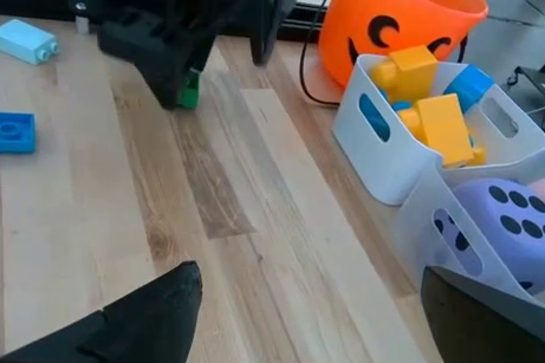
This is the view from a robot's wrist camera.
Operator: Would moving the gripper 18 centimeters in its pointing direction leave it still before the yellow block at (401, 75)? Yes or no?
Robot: yes
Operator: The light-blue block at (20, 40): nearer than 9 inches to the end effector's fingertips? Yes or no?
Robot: no
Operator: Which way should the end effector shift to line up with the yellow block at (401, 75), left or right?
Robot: right
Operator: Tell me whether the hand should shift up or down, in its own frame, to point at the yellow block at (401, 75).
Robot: up
